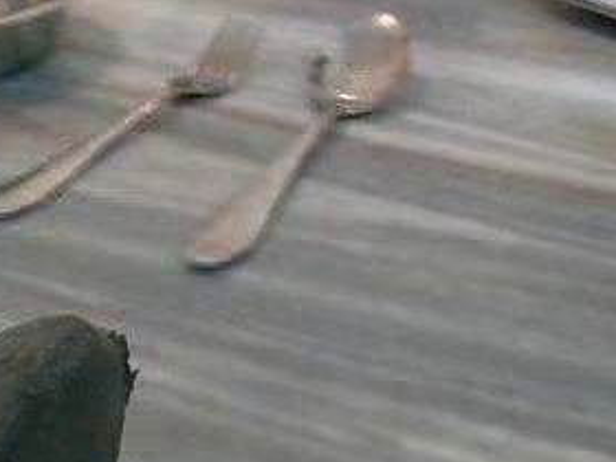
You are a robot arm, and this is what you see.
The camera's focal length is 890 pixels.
Q1. Could you figure out which of the point at (355,379) and the point at (438,276) is farther away? Use a full sentence.
A1. For the point at (355,379) versus the point at (438,276), the deeper object is the point at (438,276).

Q2. please estimate depth for the point at (496,368)
Report lengths in centimeters. No need to be exact. Use a full sentence.
A2. The z-distance from the camera to the point at (496,368) is 23cm.

Q3. From the viewpoint of this shot, is the point at (614,273) under 10cm away? Reply YES or NO.
A3. NO

Q4. Next, the distance between the point at (295,315) and the point at (546,339). Report lengths in centimeters. No need to be exact. Use a full sentence.
A4. The point at (546,339) lies at a distance from the point at (295,315) of about 7cm.

